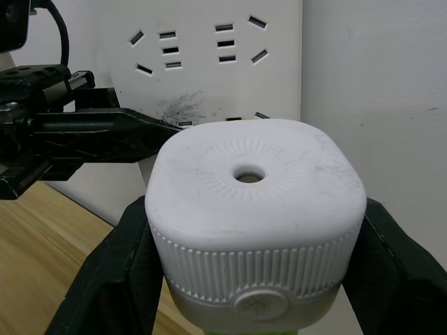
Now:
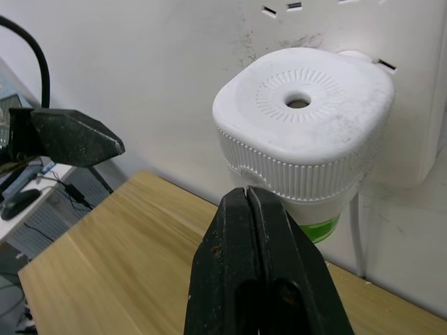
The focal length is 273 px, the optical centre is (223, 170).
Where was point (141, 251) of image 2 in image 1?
[1, 264]
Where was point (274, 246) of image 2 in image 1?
on the gripper
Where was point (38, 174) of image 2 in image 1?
out of view
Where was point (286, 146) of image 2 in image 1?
moved
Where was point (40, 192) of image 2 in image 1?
out of view
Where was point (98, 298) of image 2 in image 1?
out of view
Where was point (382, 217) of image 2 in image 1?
hidden
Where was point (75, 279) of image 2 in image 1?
out of view
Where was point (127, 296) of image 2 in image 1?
out of view
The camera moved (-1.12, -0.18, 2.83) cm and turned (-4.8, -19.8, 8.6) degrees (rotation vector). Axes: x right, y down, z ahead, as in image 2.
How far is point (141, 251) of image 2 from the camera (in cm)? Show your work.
Same point in image 1: (1, 264)
Lens distortion: small
With the camera's turn undone = (1, 264) rotated by (4.8, 19.8, -8.6) degrees = (141, 245)
Parallax in y = 245 - 251 = -6 px, too small to triangulate
Depth by eye ~ 44.5 cm
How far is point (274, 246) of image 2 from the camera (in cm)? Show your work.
Same point in image 1: it moves with the camera, so can't triangulate
Depth by eye ~ 6.4 cm
